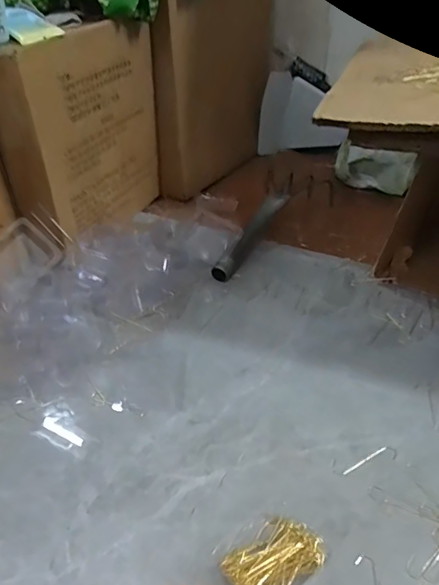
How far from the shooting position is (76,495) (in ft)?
1.225

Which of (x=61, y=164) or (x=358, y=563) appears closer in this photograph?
(x=358, y=563)

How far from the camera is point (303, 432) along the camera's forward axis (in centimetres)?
43.0

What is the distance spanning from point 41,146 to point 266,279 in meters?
0.331

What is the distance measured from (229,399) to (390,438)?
0.155 metres

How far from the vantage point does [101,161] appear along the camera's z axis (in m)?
0.693

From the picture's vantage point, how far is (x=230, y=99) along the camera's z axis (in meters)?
0.933

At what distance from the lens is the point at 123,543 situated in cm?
33.8

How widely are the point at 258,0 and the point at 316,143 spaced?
290mm

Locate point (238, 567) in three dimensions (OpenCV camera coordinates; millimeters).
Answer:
(14, 201, 309)

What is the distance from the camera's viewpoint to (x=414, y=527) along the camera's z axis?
0.358 m

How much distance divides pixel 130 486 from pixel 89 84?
1.711 feet

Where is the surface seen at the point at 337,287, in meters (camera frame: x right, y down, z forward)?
(0.153, -0.001, 0.635)

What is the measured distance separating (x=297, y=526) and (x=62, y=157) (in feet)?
1.705

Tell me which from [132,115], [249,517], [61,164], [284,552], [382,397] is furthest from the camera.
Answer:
[132,115]

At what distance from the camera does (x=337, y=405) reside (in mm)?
461

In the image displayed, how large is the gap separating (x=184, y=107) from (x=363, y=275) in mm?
401

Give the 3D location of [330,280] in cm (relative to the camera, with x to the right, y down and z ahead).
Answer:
(14.7, -1.1, 64.9)

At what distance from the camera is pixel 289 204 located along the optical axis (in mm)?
820

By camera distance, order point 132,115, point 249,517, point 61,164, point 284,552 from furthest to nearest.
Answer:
point 132,115
point 61,164
point 249,517
point 284,552

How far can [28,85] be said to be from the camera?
0.543m

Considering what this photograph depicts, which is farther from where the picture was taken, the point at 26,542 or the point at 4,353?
the point at 4,353

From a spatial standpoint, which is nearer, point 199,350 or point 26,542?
point 26,542
